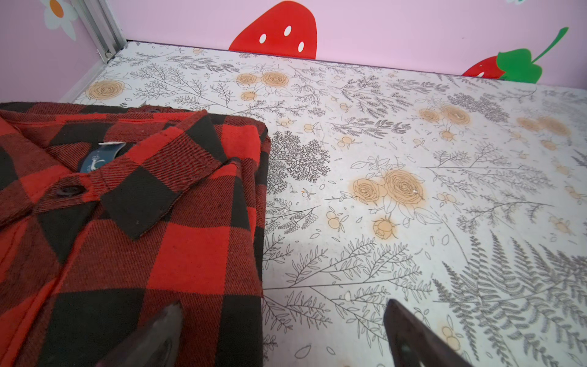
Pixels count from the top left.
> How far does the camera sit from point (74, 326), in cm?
9.2 cm
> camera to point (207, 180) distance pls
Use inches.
5.6 in
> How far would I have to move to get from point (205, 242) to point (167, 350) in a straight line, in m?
0.048 m
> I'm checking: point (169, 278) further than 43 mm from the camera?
Yes
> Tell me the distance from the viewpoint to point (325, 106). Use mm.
269 mm
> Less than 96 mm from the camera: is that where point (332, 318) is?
No
